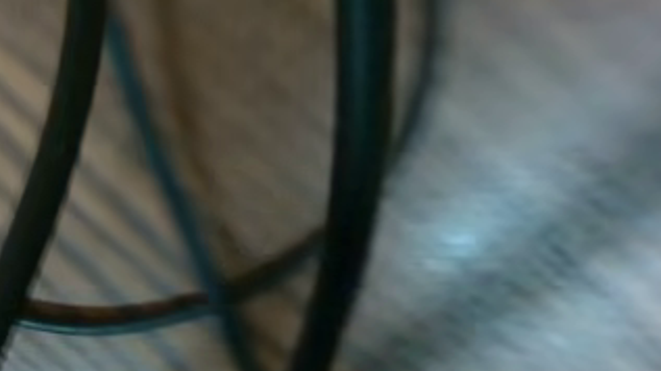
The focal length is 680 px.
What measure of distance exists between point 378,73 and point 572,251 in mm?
45

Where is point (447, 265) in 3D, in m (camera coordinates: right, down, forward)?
(0.020, 0.014, 0.124)

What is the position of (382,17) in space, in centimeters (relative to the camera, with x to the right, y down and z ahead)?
(0.8, -2.8, 12.0)

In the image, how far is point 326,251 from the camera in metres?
0.121

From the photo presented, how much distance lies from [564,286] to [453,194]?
25 mm

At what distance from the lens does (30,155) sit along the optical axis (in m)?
0.116

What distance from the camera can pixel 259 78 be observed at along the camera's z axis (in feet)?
0.389

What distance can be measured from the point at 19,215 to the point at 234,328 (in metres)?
0.044

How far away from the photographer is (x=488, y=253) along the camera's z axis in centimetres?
12.4

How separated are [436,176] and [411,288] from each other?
20 millimetres

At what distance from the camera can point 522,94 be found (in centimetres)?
12.3

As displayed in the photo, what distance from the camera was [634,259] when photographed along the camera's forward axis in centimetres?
12.6

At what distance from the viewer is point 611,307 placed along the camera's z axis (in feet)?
0.414

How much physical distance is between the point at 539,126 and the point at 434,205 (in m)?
0.021

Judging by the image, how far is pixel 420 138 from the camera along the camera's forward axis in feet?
0.401

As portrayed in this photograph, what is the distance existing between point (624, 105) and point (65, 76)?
9.5cm

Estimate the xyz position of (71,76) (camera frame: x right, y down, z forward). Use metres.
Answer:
(-0.045, -0.019, 0.115)

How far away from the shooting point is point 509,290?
0.409 feet
